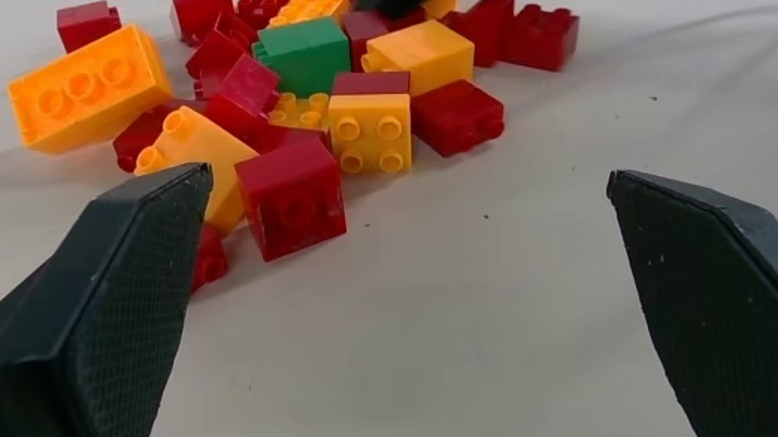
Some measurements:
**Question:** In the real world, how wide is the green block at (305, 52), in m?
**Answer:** 0.036

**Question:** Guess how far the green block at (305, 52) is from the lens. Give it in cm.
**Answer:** 26.0

